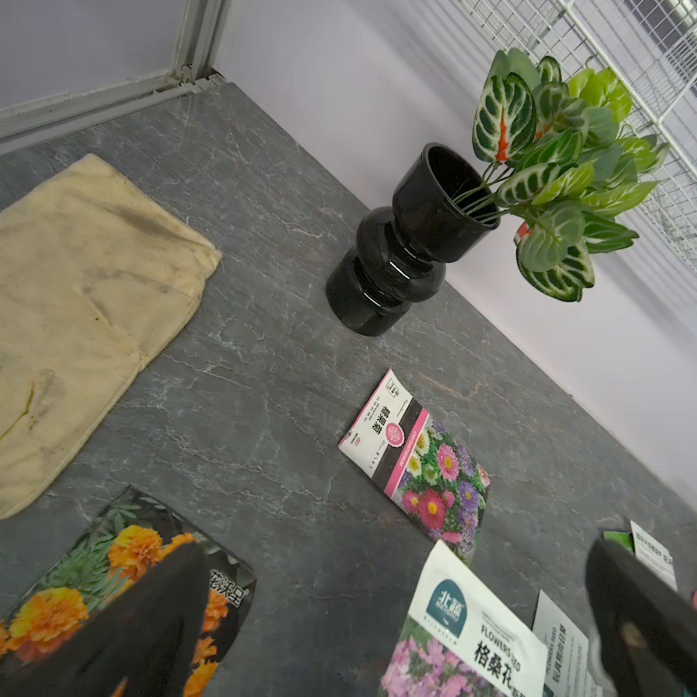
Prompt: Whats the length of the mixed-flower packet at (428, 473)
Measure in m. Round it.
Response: 0.17 metres end to end.

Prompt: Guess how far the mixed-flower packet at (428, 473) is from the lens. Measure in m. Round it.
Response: Estimated at 0.41 metres.

